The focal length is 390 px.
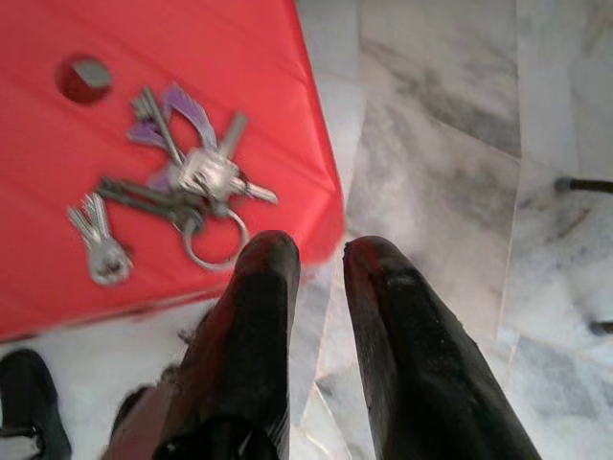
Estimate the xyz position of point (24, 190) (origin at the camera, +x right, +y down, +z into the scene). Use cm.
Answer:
(-16.4, -1.9, 22.5)

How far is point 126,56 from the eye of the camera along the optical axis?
241mm

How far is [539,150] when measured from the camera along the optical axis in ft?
2.566

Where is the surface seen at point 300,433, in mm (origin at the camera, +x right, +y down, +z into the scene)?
(-9, 363, 662)

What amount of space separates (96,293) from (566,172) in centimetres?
87.0

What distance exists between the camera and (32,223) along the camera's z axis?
22.3cm

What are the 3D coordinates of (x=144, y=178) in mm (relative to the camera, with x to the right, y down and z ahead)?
(-96, -26, 231)

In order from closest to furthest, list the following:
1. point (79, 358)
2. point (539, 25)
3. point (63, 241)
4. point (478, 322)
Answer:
point (63, 241) < point (79, 358) < point (478, 322) < point (539, 25)

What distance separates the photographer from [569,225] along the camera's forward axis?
75.9 centimetres

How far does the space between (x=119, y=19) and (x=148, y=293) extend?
0.565 feet

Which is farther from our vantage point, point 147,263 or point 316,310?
point 316,310

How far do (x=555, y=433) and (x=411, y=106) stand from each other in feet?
2.189

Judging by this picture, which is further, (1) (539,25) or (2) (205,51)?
(1) (539,25)

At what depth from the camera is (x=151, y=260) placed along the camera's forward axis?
0.743 feet

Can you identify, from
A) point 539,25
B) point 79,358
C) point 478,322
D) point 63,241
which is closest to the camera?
point 63,241

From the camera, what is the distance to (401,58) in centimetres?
77.1

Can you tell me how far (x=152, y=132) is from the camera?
9.26 inches

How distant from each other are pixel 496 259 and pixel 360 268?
0.740 m

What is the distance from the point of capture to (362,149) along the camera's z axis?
732 mm

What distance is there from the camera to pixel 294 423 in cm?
66.2

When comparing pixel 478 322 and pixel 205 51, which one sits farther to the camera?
pixel 478 322

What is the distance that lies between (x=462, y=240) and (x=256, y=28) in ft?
1.968

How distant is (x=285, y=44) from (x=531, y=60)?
2.563 ft
